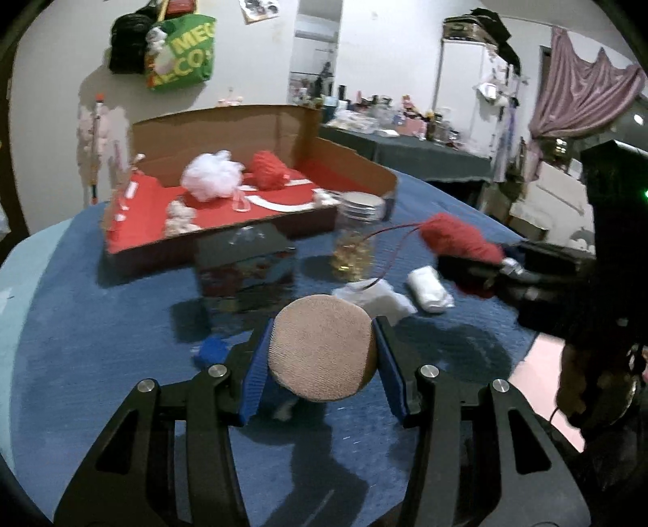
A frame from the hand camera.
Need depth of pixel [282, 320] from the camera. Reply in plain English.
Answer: 10.1 cm.
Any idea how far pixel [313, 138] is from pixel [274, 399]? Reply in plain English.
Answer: roughly 46.5 cm
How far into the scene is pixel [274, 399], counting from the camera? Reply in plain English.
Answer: That's 13.5 cm.
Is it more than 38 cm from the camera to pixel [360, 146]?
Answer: Yes
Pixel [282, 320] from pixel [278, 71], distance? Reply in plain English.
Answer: Around 143.8 cm.
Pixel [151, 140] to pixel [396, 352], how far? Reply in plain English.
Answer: 46.1 cm
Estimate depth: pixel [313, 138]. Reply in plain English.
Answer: Roughly 46.3 cm.
